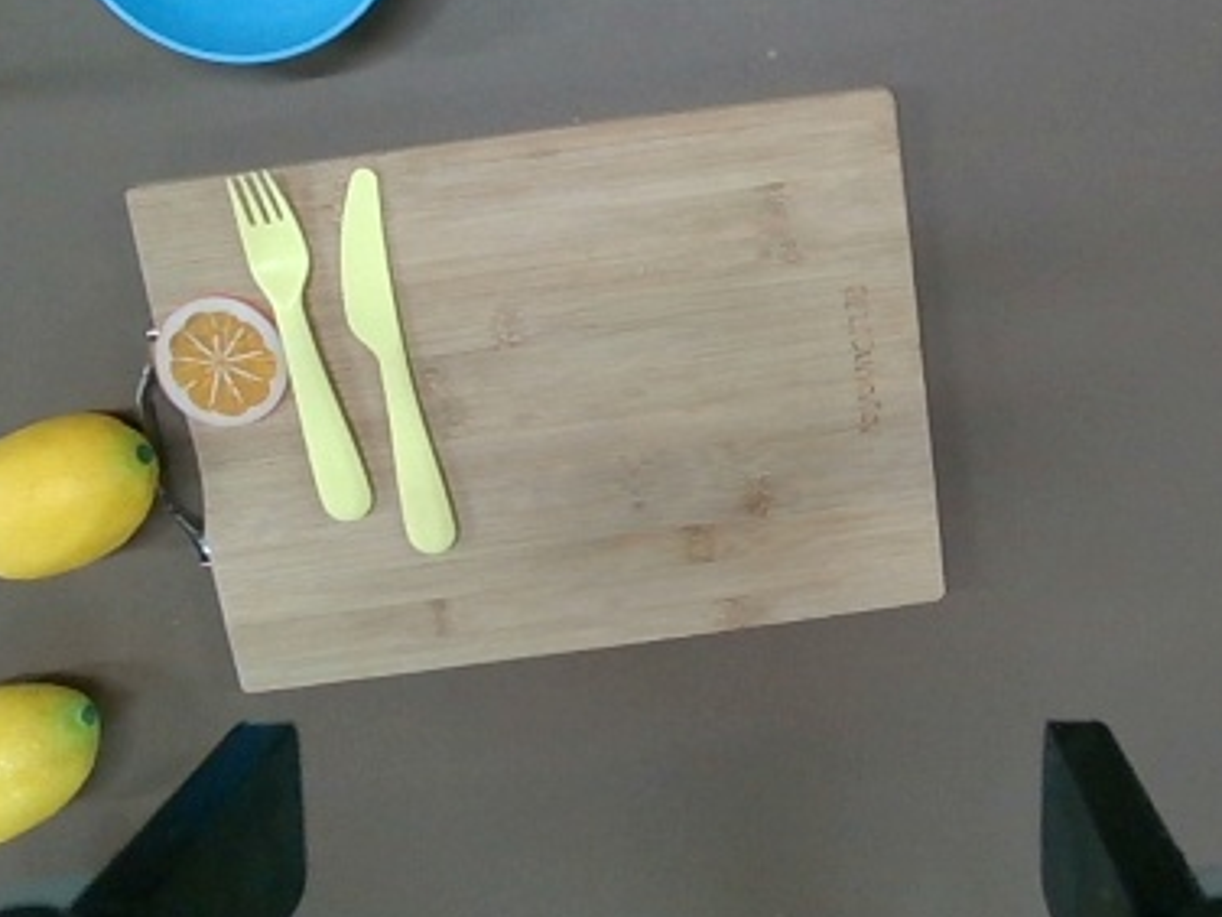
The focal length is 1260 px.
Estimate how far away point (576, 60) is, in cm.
54.1
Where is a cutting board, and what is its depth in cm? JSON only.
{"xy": [648, 424], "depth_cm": 56.2}
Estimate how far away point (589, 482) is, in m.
0.567
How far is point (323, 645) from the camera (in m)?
0.576
